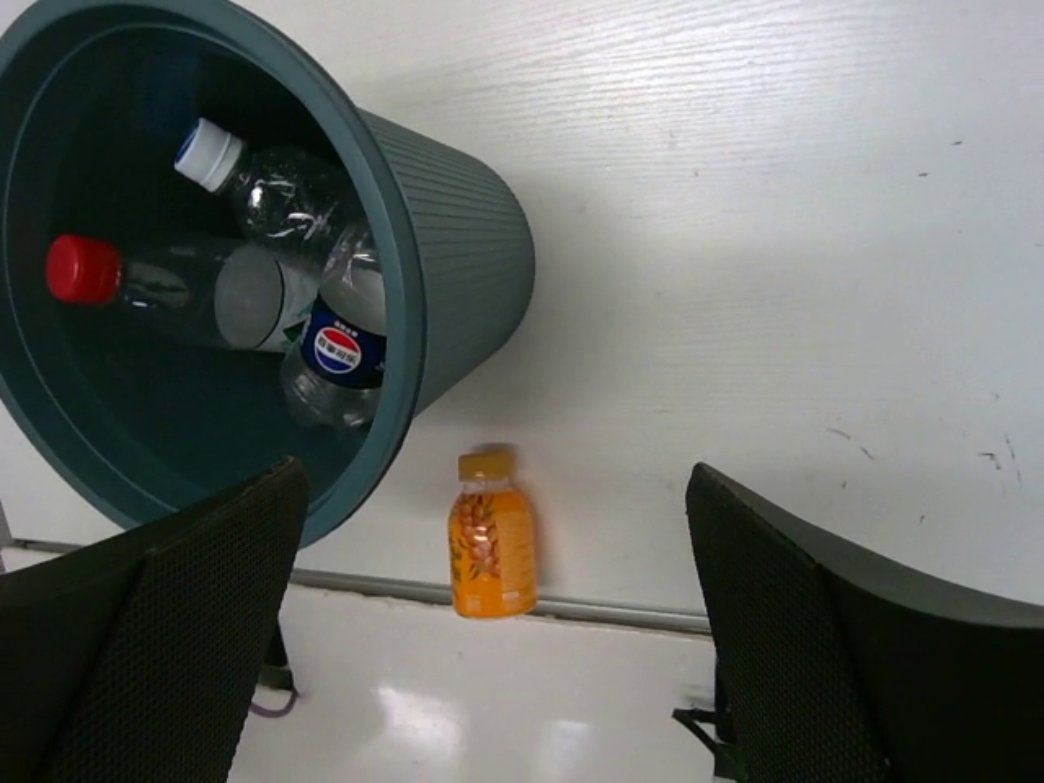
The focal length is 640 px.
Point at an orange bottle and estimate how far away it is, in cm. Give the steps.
Position in the image: (491, 521)
Opposite edges: (488, 452), (495, 617)
Apparent span = sqrt((495 - 488)**2 + (617 - 452)**2) = 165 px
Actual span ~ 11.7 cm
Distance = focal length * actual span / apparent span = 640 * 11.7 / 165 = 45.4 cm
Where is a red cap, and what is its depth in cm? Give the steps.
Position in the image: (82, 265)
Opposite edges: (78, 302), (86, 239)
Apparent span = sqrt((86 - 78)**2 + (302 - 239)**2) = 64 px
Actual span ~ 3.0 cm
Distance = focal length * actual span / apparent span = 640 * 3.0 / 64 = 30.0 cm
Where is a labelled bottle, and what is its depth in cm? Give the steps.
Position in the image: (207, 292)
Opposite edges: (175, 338), (185, 238)
Apparent span = sqrt((185 - 175)**2 + (338 - 238)**2) = 100 px
Actual span ~ 5.5 cm
Distance = focal length * actual span / apparent span = 640 * 5.5 / 100 = 35.2 cm
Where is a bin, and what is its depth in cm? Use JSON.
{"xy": [150, 423], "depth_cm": 33.3}
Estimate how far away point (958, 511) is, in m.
0.40
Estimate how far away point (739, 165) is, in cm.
39.4
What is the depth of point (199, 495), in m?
0.31
